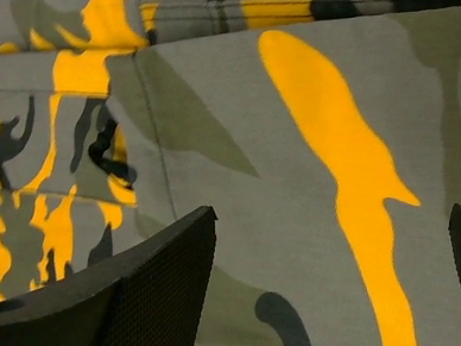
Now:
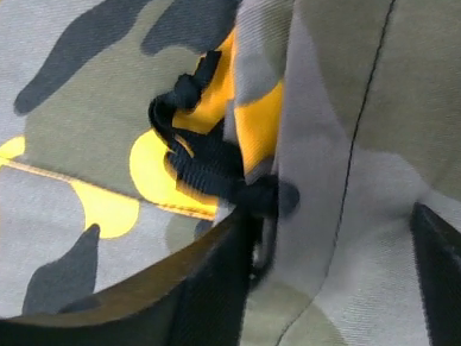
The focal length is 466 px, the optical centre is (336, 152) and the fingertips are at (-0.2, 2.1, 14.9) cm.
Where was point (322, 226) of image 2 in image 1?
[159, 189]
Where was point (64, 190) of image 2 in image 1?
[95, 207]
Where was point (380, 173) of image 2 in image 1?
[189, 162]
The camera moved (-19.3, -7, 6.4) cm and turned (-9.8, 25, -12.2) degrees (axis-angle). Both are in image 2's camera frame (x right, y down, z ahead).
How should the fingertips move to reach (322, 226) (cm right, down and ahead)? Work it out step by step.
Match in image 1: (159, 189)
Lens distortion: small
Corrected for the turn = (159, 189) rotated by (9.8, -25, 12.2) degrees = (-141, 28)
Disparity in x = -141 - 322 = -463 px
Pixels from centre = -141 - 336 = -477 px
Depth = (focal length · move right - pixels from centre · move ahead) / disparity = (466 · (-19.3) - (-477) · 6.4) / (-463) = (-8993.8 - (-3052.8)) / (-463) = -5941 / (-463) = 12.8 cm
Right of the camera = (x - centre x) · depth / focal length = (322 - 336) · 12.8 / 466 = -0.4 cm
Down from the camera = (y - centre y) · depth / focal length = (226 - 152) · 12.8 / 466 = 2.0 cm
Offset = (right, down, depth) - fingertips = (-0.4, 2.0, 12.8) - (-0.2, 2.1, 14.9) = (-0.2, -0.1, -2.1) cm
Would the fingertips close on that exact spot? maybe
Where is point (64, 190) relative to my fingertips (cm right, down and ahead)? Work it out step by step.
Match in image 1: (95, 207)
Lens distortion: small
Corrected for the turn = (95, 207) rotated by (9.8, -25, 12.2) degrees = (-269, 28)
Disparity in x = -269 - 64 = -333 px
Pixels from centre = -269 - 336 = -605 px
Depth = (focal length · move right - pixels from centre · move ahead) / disparity = (466 · (-19.3) - (-605) · 6.4) / (-333) = (-8993.8 - (-3872)) / (-333) = -5121.8 / (-333) = 15.4 cm
Right of the camera = (x - centre x) · depth / focal length = (64 - 336) · 15.4 / 466 = -9.0 cm
Down from the camera = (y - centre y) · depth / focal length = (190 - 152) · 15.4 / 466 = 1.3 cm
Offset = (right, down, depth) - fingertips = (-9.0, 1.3, 15.4) - (-0.2, 2.1, 14.9) = (-8.8, -0.8, 0.5) cm
Would the fingertips close on that exact spot? no
